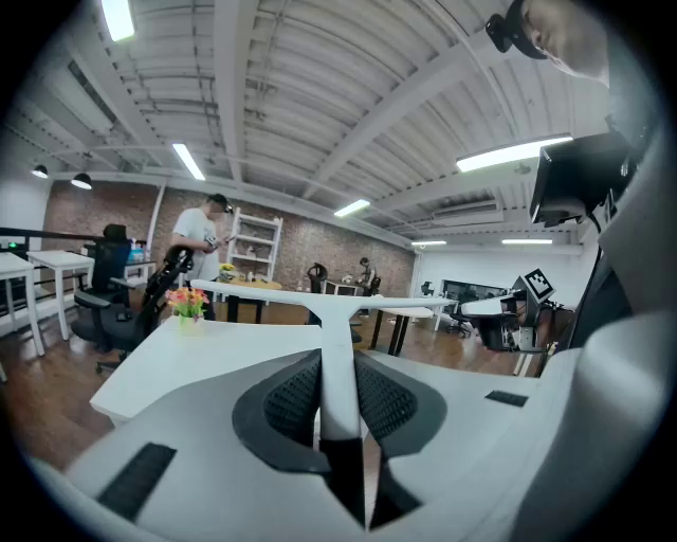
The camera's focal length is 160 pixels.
In camera coordinates, point (221, 148) has a depth of 7.0 ft.
Out of point (218, 158) and point (336, 272), closest to the camera is point (218, 158).
Seen from the camera, point (421, 200) lies at a depth of 9.3 ft.
